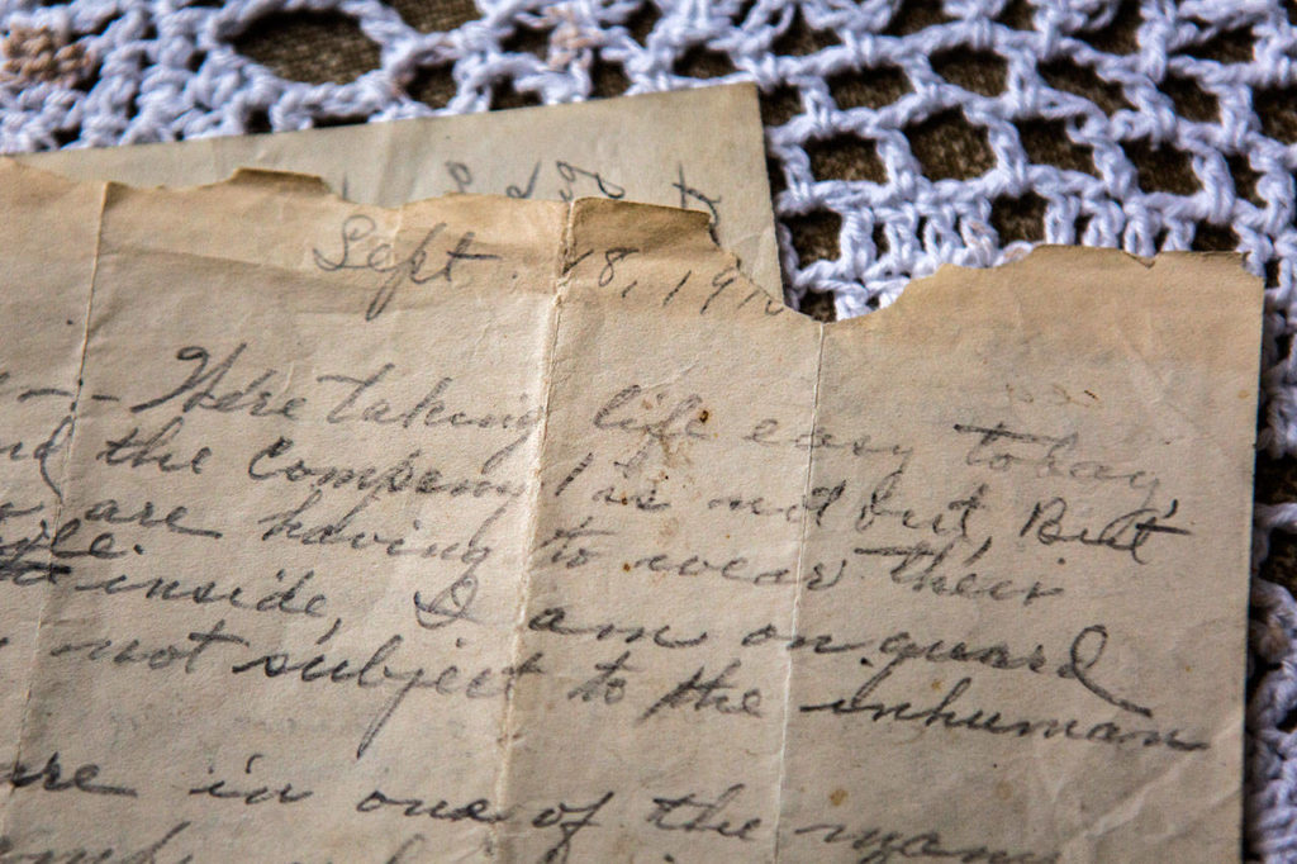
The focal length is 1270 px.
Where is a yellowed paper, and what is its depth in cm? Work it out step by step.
Location: (508, 162)
Endpoints: (15, 157), (763, 162)
Size in the image = √((763 − 15)² + (162 − 157)²) = 748 px
True size ≈ 9.5 cm
Distance = focal length × true size / size in the image = 1270 × 9.5 / 748 = 16.1 cm
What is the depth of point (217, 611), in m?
0.149
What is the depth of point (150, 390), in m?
0.152
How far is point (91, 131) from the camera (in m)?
0.162
